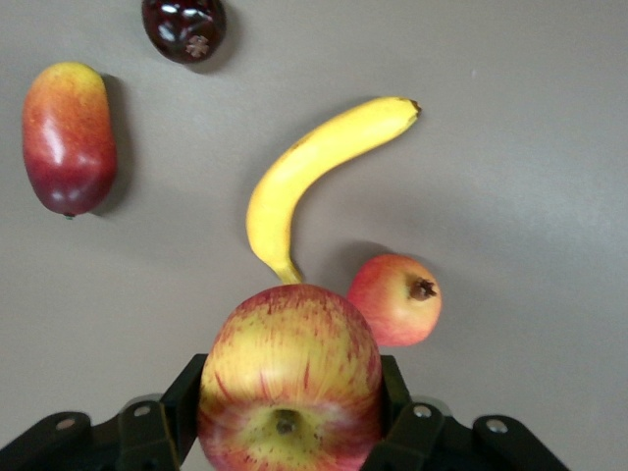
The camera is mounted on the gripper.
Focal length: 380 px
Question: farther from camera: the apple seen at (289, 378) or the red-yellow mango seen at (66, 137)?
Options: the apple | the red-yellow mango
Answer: the red-yellow mango

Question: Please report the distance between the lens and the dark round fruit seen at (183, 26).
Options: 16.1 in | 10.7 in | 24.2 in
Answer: 10.7 in

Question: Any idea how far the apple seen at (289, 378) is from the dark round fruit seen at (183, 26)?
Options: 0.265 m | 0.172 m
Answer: 0.265 m

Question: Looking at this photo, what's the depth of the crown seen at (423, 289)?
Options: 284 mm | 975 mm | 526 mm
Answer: 284 mm

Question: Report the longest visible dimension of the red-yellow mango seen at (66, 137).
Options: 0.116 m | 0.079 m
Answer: 0.116 m

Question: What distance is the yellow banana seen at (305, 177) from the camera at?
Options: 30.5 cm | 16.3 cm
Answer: 30.5 cm

